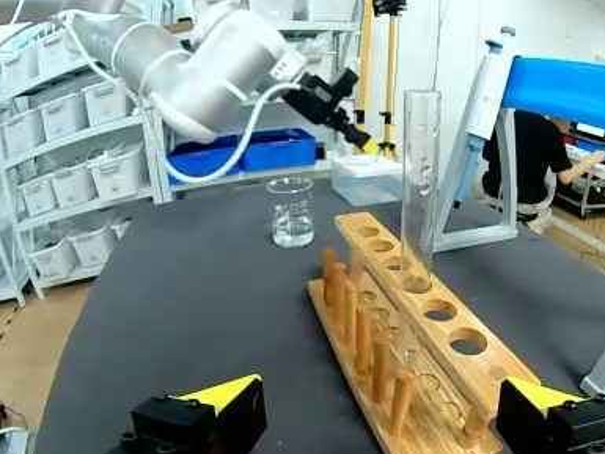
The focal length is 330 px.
The spot at (395, 109) is at a depth of 2.39 m.
Seen from the camera, the spot at (530, 131) lies at a depth of 1.37 m.
The segment joining the spot at (382, 245) and the spot at (481, 123) has a length of 0.19 m.
The depth of the spot at (401, 128) is 2.46 m.
